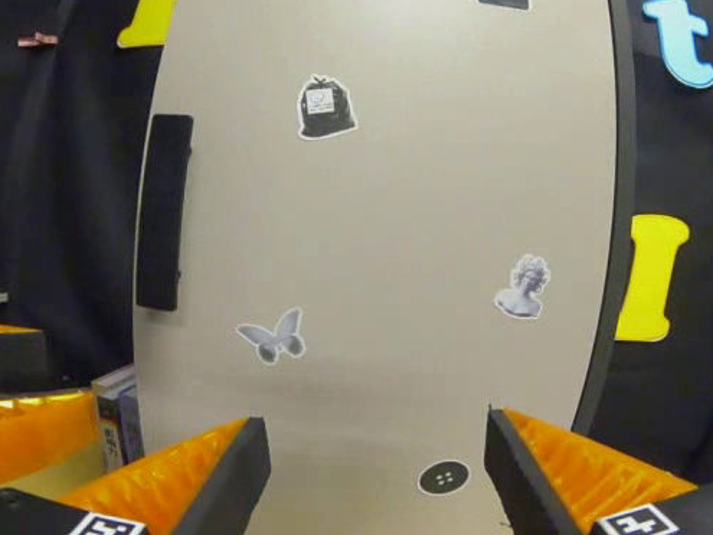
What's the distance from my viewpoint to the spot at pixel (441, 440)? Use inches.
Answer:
The spot at pixel (441, 440) lies at roughly 12.1 in from the camera.
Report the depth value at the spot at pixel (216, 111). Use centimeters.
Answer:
Along the camera's viewing axis, the spot at pixel (216, 111) is 28.6 cm out.
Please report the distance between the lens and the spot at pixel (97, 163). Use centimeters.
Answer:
Looking through the camera, the spot at pixel (97, 163) is about 81.7 cm away.
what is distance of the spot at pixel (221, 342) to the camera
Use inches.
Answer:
Measured from the camera, the spot at pixel (221, 342) is 11.8 in away.
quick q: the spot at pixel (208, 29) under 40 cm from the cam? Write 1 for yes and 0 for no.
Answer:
1
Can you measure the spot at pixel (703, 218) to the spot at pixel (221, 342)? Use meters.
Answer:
The spot at pixel (703, 218) and the spot at pixel (221, 342) sit about 0.983 m from each other.
